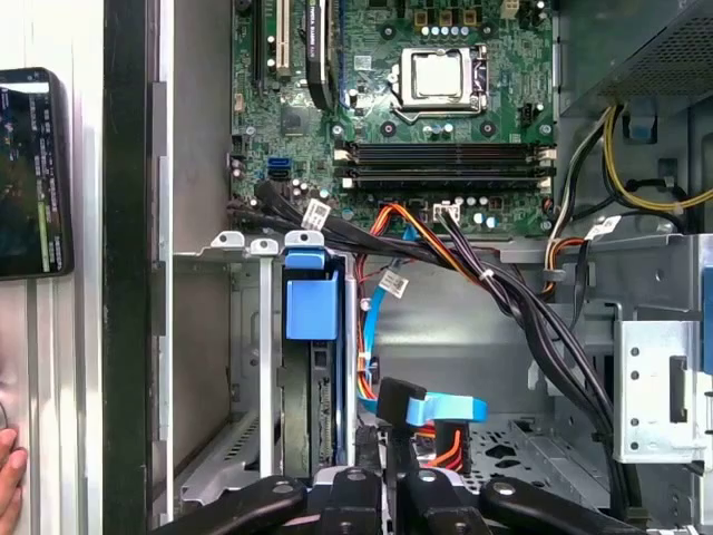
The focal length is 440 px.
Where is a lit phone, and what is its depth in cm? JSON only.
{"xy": [33, 167], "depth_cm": 34.6}
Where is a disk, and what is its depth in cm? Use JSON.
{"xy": [310, 307], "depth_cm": 19.5}
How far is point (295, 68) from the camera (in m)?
0.335
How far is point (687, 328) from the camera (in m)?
0.185
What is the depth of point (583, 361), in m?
0.235
